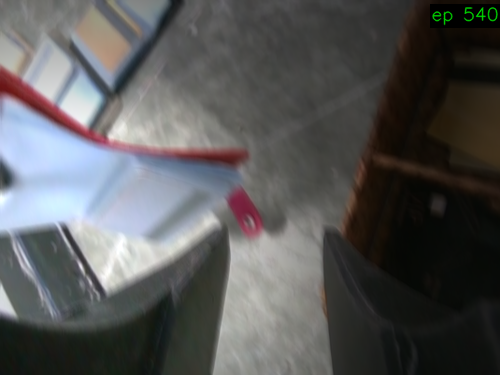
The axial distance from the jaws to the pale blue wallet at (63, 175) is 6.0 cm.
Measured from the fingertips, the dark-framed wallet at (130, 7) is 36.6 cm away.
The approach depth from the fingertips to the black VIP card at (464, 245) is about 5.9 cm.
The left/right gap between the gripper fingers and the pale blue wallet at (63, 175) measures 11.4 cm to the left.
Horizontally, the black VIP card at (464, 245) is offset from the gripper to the right.
